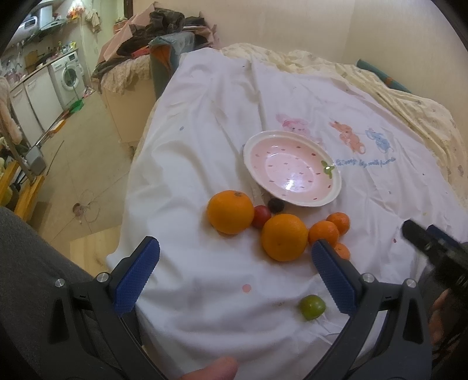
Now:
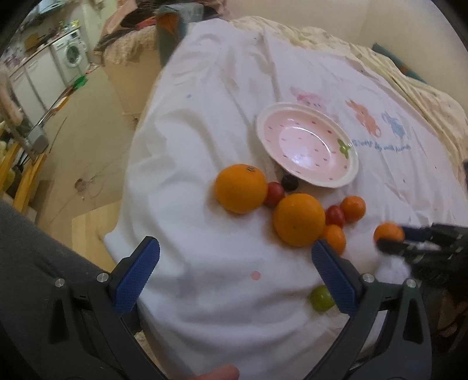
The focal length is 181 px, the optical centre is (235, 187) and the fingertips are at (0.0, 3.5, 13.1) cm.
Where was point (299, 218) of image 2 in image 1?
[283, 235]
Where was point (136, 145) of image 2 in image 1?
[134, 175]
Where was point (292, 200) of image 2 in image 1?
[277, 220]
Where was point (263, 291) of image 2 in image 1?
[254, 302]
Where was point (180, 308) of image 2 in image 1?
[178, 319]
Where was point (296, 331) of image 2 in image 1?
[288, 339]
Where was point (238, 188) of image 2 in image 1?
[227, 212]
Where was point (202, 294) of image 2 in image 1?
[198, 306]
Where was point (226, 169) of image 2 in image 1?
[216, 195]
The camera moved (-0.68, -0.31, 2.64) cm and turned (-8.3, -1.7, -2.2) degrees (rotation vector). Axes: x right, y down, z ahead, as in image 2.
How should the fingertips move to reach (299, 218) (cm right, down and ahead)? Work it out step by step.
In image 1: (283, 235)
Lens distortion: small
With the camera's turn undone = (283, 235) rotated by (8.3, 1.7, 2.2) degrees = (286, 210)
Disparity in x = 286 − 299 = -13 px
Pixels from centre = 286 − 235 = 51 px
Depth = (focal length × move right − pixels from centre × move ahead) / disparity = (181 × (-0.68) − 51 × 2.64) / (-13) = (-123.08 − 134.64) / (-13) = -257.72 / (-13) = 19.8 cm
Right of the camera ≈ 7.4 cm
Down from the camera ≈ 3.6 cm
Offset = (right, down, depth) − fingertips = (7.4, 3.6, 19.8) − (0.0, 3.5, 13.1) = (7.4, 0.1, 6.7) cm
Between the fingers? no
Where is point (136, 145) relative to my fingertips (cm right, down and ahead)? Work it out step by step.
In image 1: (134, 175)
Lens distortion: too large to triangulate
Depth ≈ 27.7 cm
Right of the camera ≈ -17.3 cm
Down from the camera ≈ -7.4 cm
Offset = (right, down, depth) − fingertips = (-17.3, -7.4, 27.7) − (0.0, 3.5, 13.1) = (-17.3, -10.9, 14.6) cm
Between the fingers? no
